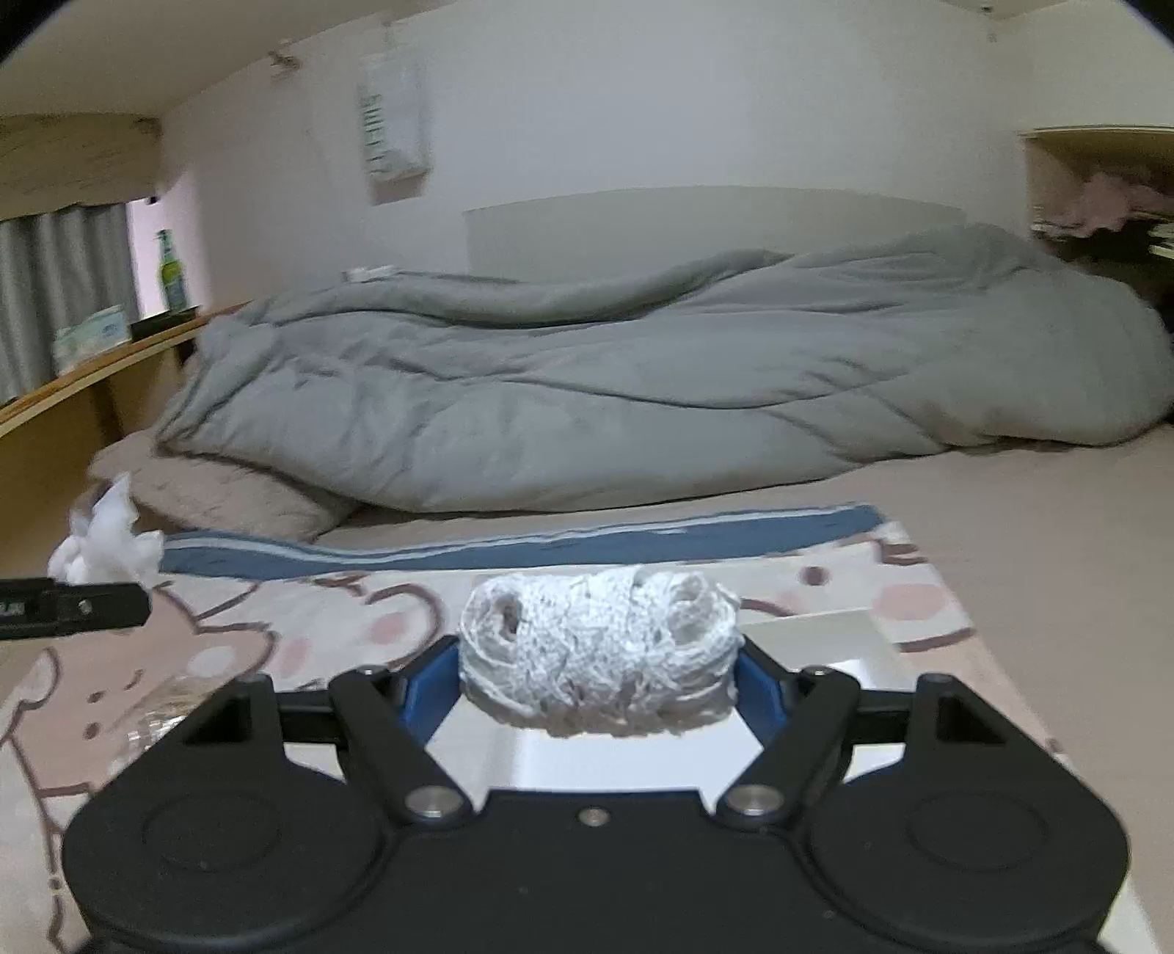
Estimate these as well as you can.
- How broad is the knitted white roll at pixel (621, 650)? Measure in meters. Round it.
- 0.04 metres
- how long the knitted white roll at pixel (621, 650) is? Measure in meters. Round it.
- 0.06 metres
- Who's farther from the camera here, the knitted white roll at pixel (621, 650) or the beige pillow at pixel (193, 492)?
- the beige pillow
